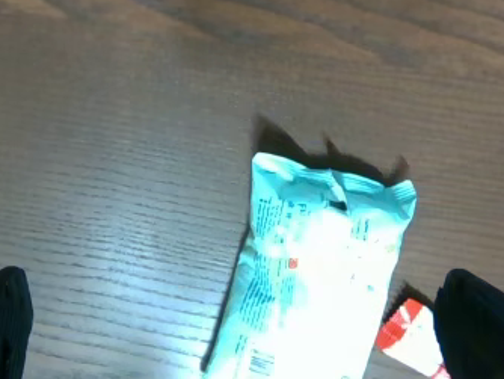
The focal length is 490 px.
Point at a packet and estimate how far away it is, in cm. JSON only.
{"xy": [328, 218], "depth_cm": 23.0}
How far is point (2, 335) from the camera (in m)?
0.086
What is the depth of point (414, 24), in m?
0.250
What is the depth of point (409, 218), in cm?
23.6
